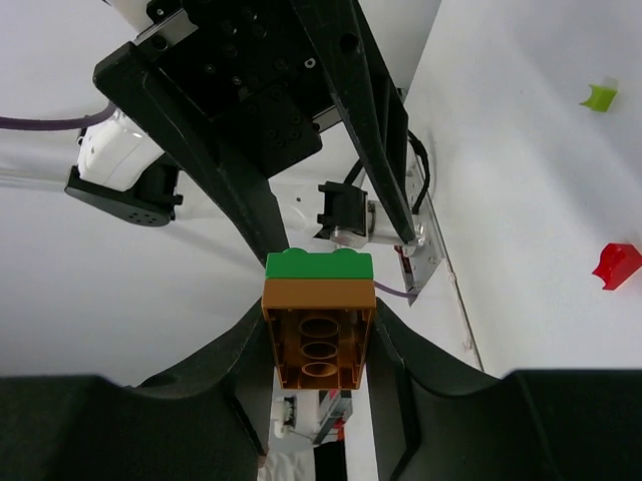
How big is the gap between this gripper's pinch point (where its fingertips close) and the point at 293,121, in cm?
10.0

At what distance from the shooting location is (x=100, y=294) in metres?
1.264

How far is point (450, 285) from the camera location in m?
0.499

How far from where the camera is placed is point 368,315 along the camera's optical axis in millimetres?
113

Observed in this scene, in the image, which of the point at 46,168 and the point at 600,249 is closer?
the point at 600,249

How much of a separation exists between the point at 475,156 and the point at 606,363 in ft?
0.899

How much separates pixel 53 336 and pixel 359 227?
4.675 ft

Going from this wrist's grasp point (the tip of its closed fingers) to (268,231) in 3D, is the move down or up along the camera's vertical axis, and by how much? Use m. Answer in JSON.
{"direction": "up", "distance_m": 0.028}

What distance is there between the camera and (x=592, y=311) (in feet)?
0.961

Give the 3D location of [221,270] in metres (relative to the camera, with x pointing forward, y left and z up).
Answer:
(1.225, 0.332, -0.077)

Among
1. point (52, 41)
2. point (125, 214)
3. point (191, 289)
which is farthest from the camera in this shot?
point (191, 289)

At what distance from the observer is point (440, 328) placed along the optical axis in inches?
20.19

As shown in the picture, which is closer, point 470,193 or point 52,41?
point 470,193

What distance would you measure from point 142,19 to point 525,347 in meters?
0.377

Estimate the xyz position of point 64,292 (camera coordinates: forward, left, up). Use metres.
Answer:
(1.242, 0.838, -0.149)

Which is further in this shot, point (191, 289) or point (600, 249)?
point (191, 289)

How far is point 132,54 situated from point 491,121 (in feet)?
1.318

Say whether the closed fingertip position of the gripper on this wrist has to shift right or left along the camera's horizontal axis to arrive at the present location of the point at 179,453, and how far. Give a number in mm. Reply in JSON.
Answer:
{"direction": "left", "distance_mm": 17}

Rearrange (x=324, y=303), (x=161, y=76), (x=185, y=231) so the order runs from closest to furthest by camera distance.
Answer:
(x=324, y=303) < (x=161, y=76) < (x=185, y=231)

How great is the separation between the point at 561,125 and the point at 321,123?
24.7 centimetres

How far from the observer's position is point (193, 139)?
16.6 cm

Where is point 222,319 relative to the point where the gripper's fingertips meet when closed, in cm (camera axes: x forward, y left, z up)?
(129.2, 38.5, -24.8)

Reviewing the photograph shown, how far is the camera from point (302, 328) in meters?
0.122

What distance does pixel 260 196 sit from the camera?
197mm

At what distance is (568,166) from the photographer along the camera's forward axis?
32.9cm

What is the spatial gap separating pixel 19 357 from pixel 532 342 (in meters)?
1.871

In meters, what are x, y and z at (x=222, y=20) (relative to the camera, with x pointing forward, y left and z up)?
(0.159, 0.043, 0.091)
